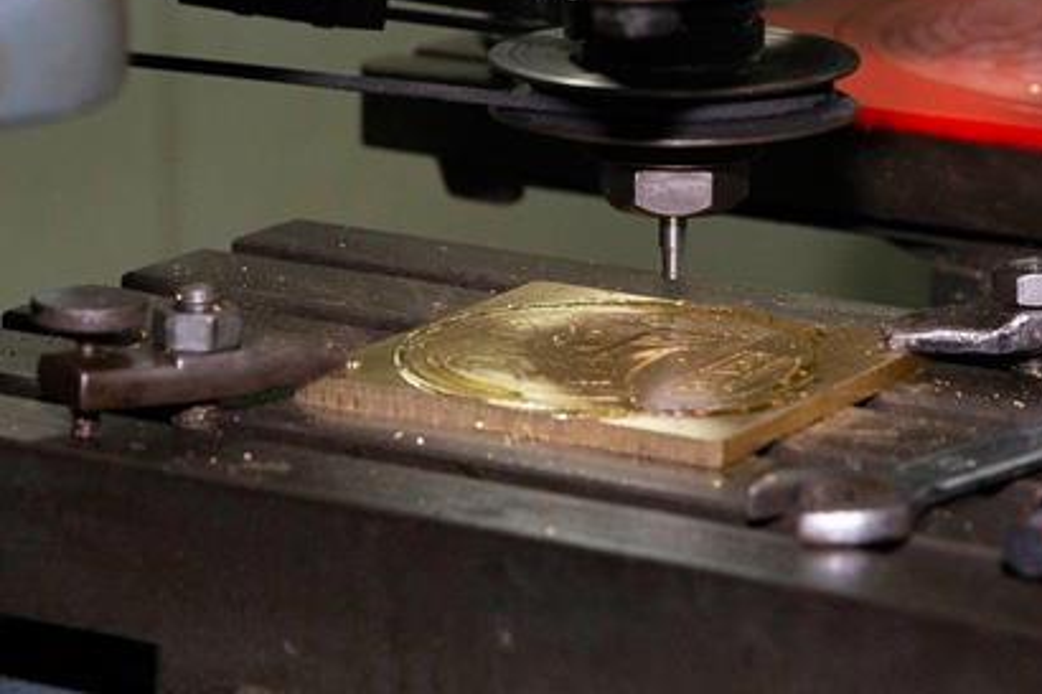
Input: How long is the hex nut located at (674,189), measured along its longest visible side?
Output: 3.1 cm
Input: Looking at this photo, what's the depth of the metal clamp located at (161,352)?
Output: 103.1 cm
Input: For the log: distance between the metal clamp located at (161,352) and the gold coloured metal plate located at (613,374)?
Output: 9.9 cm
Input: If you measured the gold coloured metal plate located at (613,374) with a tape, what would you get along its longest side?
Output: 13.4 cm
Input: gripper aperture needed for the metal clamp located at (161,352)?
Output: 2.3 cm
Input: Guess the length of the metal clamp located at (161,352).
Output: 6.8 cm
